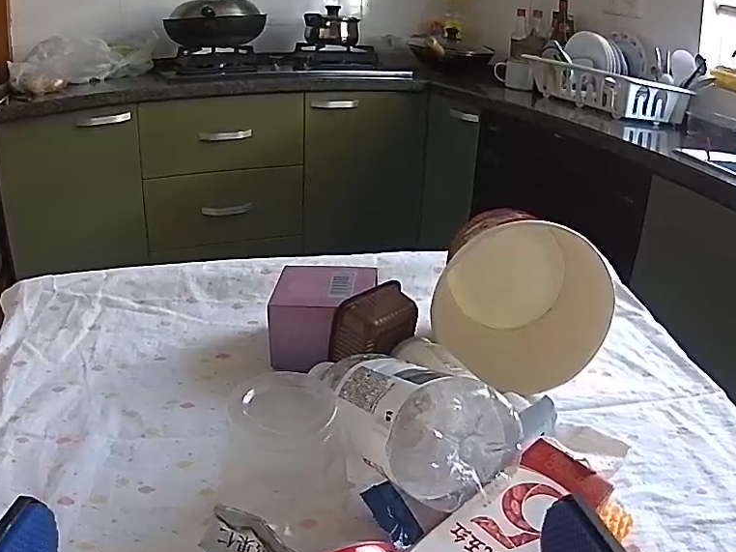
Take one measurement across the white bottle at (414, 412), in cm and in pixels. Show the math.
Real size ≈ 5.6 cm
Edge pixels: (378, 476), (438, 372)
Size in pixels = sqrt((438 - 378)^2 + (476 - 372)^2) = 120 px
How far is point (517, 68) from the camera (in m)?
1.573
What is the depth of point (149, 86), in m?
1.477
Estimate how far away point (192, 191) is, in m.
1.609
